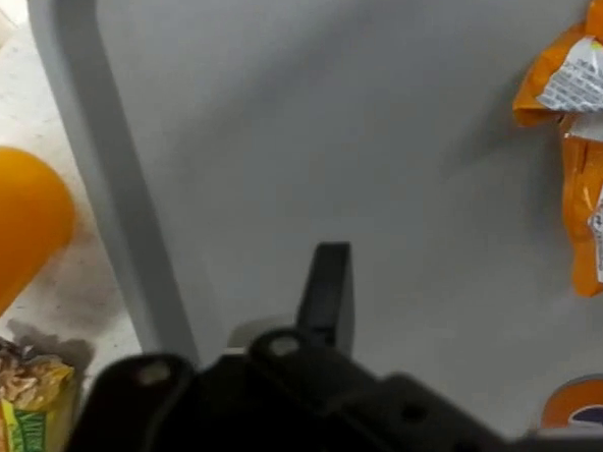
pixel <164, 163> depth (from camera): 34.5 cm
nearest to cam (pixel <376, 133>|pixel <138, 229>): Pixel <376, 133>
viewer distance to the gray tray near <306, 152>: 31.9 cm
